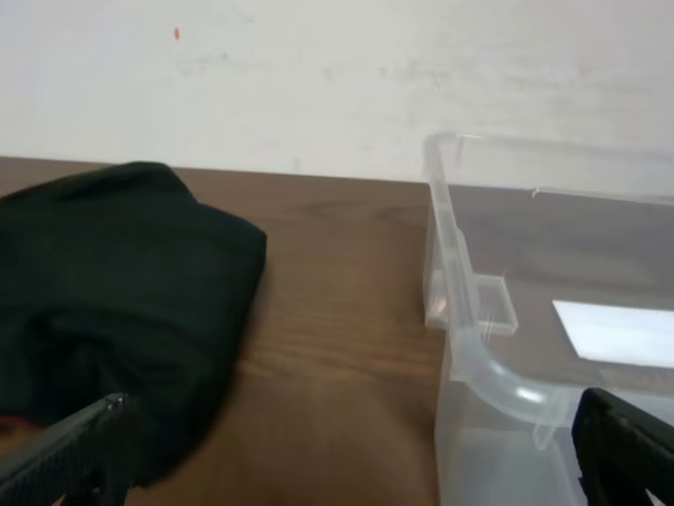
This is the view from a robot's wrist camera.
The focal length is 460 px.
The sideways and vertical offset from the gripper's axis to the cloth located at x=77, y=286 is 0.162 m to the left and 0.065 m down.
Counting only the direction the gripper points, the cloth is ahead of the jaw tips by 0.166 m.
